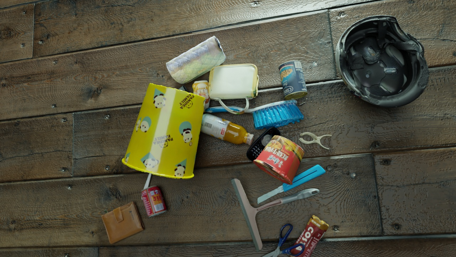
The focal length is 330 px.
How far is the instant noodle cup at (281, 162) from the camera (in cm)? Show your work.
Edge pixels: (253, 160), (292, 183)
Real span across the line of sight ≈ 14.0 cm
Span in the image = √((292 - 253)² + (183 - 160)²) = 45 px
Distance = focal length · real span / span in the image = 330 · 14.0 / 45 = 102.7 cm
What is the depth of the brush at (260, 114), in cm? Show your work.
Edge pixels: (205, 111), (296, 104)
Real span across the line of sight ≈ 30.2 cm
Span in the image = √((296 - 205)² + (111 - 104)²) = 91 px
Distance = focal length · real span / span in the image = 330 · 30.2 / 91 = 109.5 cm
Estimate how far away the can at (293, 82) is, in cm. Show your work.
Edge pixels: (288, 61), (296, 99)
Real span across the line of sight ≈ 12.5 cm
Span in the image = √((296 - 288)² + (99 - 61)²) = 39 px
Distance = focal length · real span / span in the image = 330 · 12.5 / 39 = 105.8 cm
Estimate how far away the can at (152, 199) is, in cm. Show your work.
Edge pixels: (148, 187), (158, 214)
Real span across the line of sight ≈ 9.9 cm
Span in the image = √((158 - 148)² + (214 - 187)²) = 29 px
Distance = focal length · real span / span in the image = 330 · 9.9 / 29 = 112.7 cm
